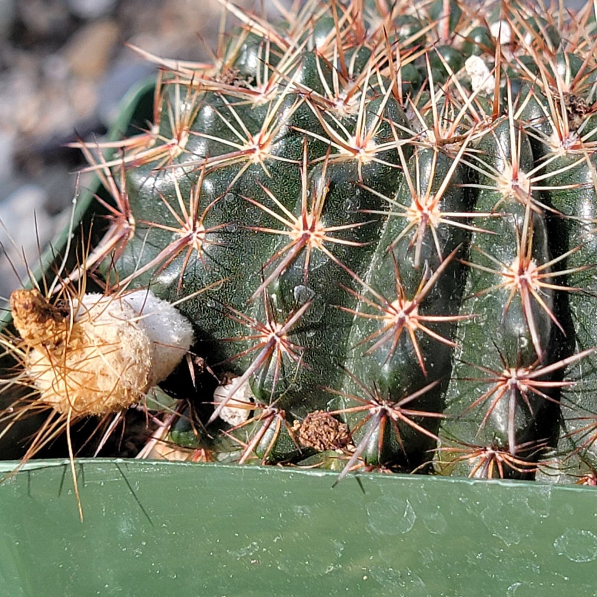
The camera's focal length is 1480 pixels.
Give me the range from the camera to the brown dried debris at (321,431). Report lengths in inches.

5.7 inches

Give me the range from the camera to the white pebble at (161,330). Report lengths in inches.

5.7 inches

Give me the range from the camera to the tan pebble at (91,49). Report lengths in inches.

11.6 inches

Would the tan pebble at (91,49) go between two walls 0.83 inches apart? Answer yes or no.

yes

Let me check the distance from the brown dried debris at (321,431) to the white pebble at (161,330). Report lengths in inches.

0.7 inches

